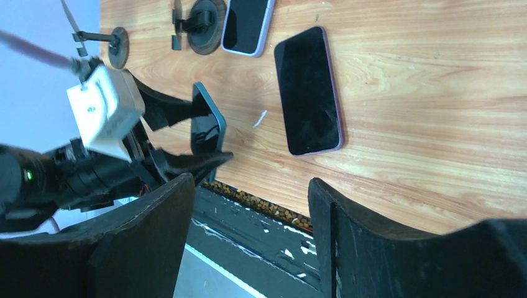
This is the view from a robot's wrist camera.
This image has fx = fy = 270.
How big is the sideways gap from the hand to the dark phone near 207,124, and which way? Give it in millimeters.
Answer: 54 to the left
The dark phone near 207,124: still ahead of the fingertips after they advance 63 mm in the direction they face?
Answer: Yep.
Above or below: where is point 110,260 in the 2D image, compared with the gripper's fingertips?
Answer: Below.
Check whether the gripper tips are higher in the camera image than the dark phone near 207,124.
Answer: Nope.
